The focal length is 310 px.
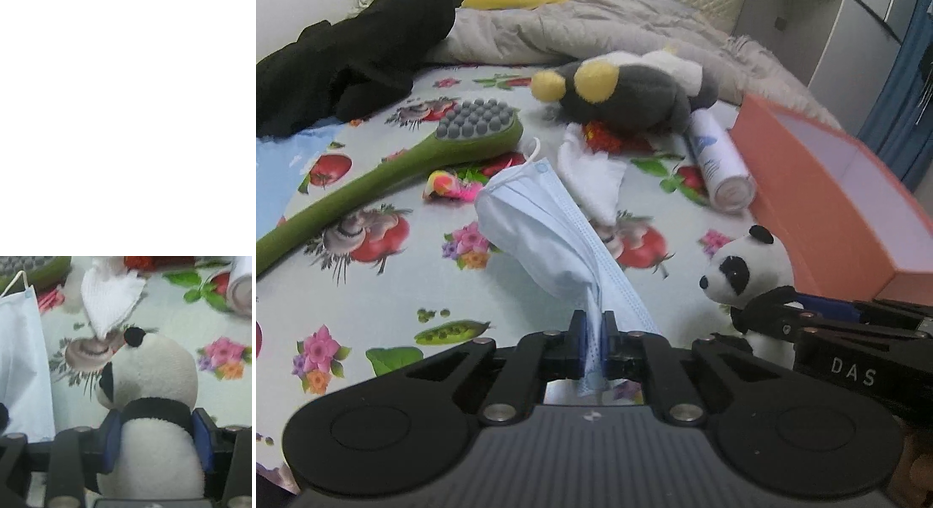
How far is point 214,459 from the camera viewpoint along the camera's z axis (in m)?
0.105

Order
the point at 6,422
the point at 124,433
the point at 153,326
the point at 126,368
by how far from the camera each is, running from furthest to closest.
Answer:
the point at 153,326 > the point at 6,422 > the point at 126,368 > the point at 124,433

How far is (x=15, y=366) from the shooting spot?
9.28 inches

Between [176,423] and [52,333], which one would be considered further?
[52,333]

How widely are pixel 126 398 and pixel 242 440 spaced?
0.258 ft

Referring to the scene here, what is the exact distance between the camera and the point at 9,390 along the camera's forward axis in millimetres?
230

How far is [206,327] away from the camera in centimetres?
32.0

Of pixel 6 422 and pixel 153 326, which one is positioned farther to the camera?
pixel 153 326

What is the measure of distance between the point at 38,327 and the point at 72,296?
0.154m

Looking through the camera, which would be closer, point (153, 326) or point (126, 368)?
point (126, 368)

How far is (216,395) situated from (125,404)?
125 millimetres

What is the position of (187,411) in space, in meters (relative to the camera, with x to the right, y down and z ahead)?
(0.030, 0.015, 0.150)

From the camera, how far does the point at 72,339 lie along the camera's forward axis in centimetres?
35.0

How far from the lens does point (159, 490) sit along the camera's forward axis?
0.389 feet

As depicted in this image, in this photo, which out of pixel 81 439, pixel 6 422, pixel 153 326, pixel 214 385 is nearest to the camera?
pixel 81 439

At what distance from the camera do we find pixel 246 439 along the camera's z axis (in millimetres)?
98

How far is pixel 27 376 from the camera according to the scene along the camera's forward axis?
0.780ft

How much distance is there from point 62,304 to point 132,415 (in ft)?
0.952

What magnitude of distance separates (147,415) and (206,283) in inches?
11.04

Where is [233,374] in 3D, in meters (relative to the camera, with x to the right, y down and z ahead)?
(0.099, -0.006, 0.273)

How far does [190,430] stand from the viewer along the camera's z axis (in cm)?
14.2

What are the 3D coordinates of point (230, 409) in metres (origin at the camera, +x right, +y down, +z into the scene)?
(0.088, 0.024, 0.250)

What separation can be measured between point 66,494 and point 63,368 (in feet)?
0.848
